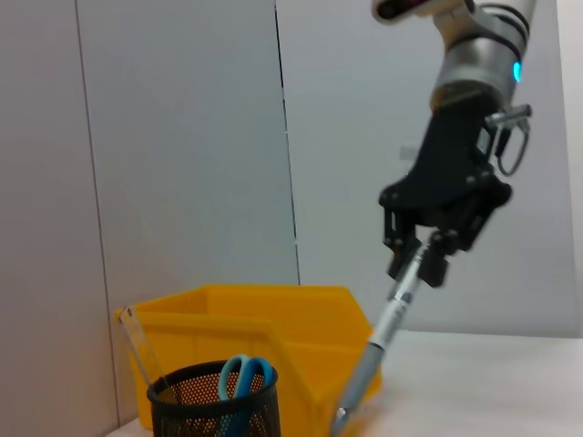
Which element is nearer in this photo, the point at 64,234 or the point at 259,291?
the point at 64,234

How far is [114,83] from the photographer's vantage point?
1.957ft

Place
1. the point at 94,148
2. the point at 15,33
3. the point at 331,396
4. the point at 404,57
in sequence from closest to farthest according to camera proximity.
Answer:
the point at 331,396, the point at 15,33, the point at 94,148, the point at 404,57

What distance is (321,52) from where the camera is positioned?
88.6cm

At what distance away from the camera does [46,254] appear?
509 mm

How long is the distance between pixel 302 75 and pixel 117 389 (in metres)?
0.56

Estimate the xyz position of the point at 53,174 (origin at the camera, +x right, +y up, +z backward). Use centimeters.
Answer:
(-21.6, 4.3, -52.1)

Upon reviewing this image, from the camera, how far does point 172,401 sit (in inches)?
15.20

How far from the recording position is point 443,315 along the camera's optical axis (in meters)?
0.83

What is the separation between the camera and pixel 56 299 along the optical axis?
0.52 m

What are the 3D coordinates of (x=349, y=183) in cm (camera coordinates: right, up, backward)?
(10.2, 6.0, -88.1)

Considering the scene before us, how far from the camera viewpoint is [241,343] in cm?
46.6

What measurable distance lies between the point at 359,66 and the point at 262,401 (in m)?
0.64

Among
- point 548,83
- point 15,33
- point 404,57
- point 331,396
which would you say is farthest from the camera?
point 404,57

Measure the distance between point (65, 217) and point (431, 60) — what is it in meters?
0.56

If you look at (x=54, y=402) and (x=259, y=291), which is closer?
(x=54, y=402)

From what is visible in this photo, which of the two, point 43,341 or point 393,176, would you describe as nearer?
point 43,341

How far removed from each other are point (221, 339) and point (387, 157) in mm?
473

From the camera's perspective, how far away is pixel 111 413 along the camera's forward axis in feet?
1.85

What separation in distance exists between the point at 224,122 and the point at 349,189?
0.23 m

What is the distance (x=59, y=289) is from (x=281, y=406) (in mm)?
235

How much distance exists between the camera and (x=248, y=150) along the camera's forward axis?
81.9cm

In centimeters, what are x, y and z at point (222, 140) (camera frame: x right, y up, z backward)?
(-8.6, 11.1, -76.4)
